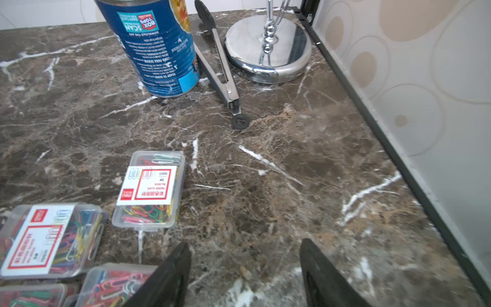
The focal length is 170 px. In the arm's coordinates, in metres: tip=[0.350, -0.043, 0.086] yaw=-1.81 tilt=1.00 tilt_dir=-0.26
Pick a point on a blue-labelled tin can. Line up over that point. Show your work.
Blue-labelled tin can: at (151, 27)
Going straight down, the gripper lands at: (243, 255)
Gap right in the image: about -0.094 m
Gap up in the image: about 0.180 m
Image right, in the arm's axes = (cos(yaw), sin(yaw)) = (cos(-1.81), sin(-1.81)) = (-0.237, -0.972)
Image up, in the arm's axes = (-sin(yaw), cos(yaw)) = (0.972, -0.237)
Move = gap right * image right + gap up * image up = -0.094 * (-0.237, -0.972) + 0.180 * (0.972, -0.237) = (0.197, 0.049) m
New position = tip + move = (0.350, -0.043) + (0.197, 0.049) = (0.547, 0.006) m
Length of the move = sqrt(0.197^2 + 0.049^2) = 0.203 m
Lined up before the move (within 0.02 m)? 0.203 >= 0.02, so no
